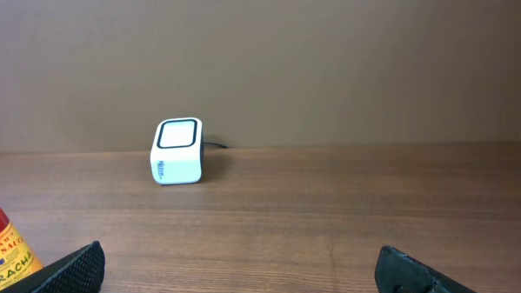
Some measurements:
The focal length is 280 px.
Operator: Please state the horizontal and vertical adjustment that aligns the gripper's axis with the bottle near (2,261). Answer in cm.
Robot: The in-plane displacement from the gripper axis to the bottle near (2,261) amounts to 19.3 centimeters to the left and 10.1 centimeters down.
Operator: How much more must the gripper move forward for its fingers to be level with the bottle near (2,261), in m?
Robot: Along where the gripper points, the separation between its tips and the bottle near (2,261) is 0.097 meters.
